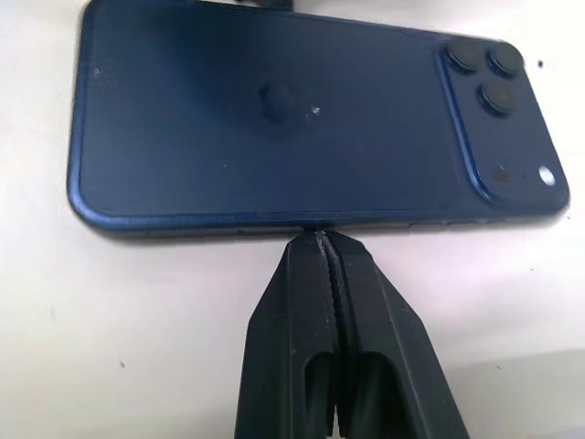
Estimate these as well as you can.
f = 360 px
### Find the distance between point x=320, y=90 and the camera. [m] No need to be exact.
around 0.10 m

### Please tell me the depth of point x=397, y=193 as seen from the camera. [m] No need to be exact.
around 0.10 m

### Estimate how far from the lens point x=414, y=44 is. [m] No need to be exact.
around 0.12 m

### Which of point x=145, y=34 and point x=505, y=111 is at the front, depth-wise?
point x=145, y=34

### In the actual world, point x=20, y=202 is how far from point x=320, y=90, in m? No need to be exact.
around 0.09 m

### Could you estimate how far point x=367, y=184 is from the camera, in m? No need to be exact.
around 0.10 m

